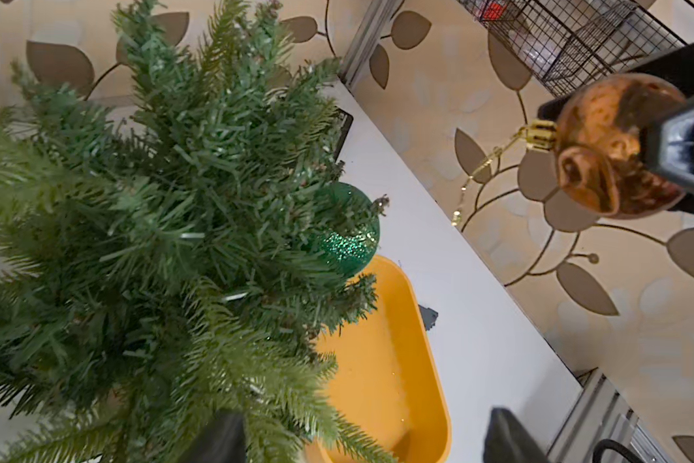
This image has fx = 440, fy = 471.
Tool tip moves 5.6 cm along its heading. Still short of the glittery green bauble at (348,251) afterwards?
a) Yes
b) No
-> a
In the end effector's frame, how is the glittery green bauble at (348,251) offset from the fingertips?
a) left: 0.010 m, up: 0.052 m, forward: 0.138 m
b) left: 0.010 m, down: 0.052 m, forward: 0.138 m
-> b
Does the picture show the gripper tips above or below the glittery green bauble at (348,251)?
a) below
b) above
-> a
